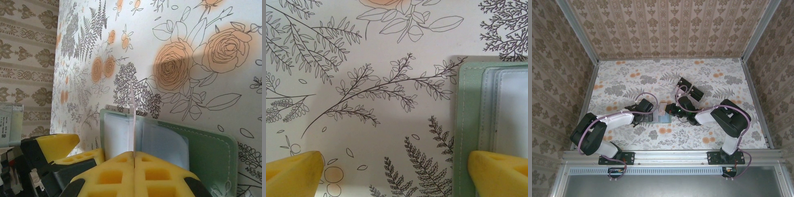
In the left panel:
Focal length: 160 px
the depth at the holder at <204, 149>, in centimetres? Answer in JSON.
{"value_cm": 10.0}
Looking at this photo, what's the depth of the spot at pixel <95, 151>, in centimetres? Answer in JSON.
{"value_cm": 18.5}
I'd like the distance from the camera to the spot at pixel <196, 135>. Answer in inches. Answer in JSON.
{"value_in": 4.1}
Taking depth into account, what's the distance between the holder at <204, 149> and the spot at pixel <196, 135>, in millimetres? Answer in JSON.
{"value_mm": 10}
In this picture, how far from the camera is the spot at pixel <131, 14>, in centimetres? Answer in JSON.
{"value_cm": 17.8}
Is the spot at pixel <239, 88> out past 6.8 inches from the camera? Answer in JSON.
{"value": false}
